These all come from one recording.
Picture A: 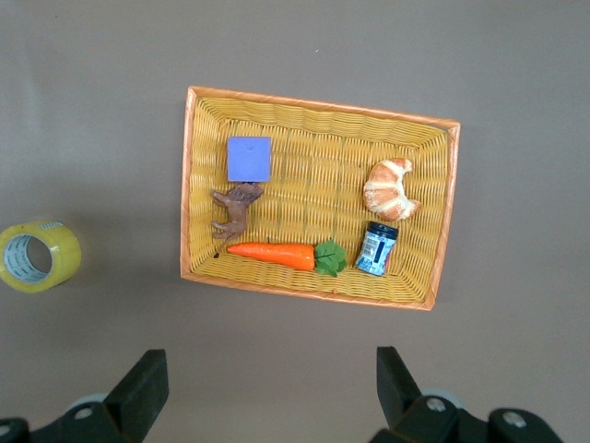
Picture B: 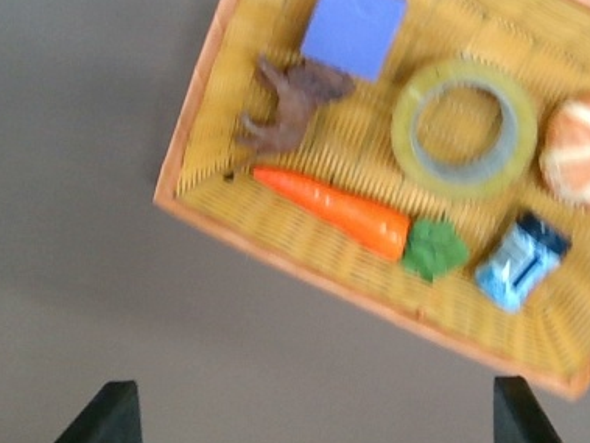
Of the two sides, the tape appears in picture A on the left.
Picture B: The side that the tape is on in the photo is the right.
